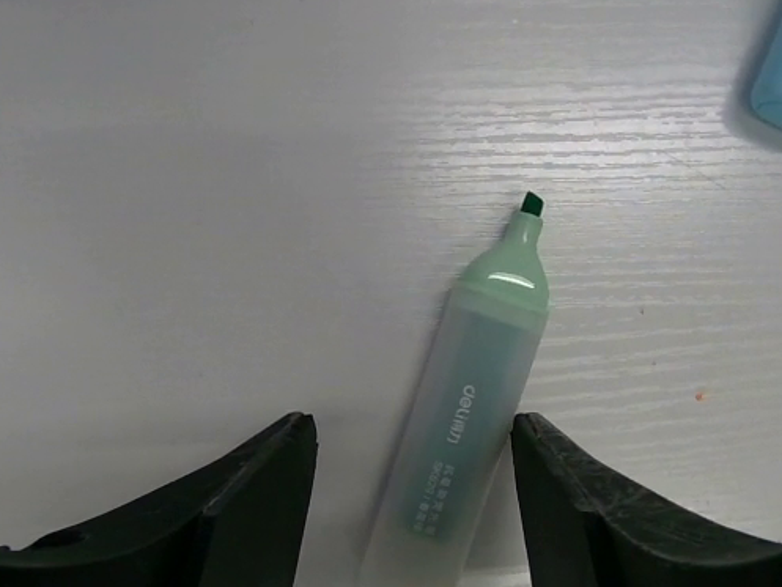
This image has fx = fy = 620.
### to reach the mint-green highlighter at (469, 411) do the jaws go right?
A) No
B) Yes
B) Yes

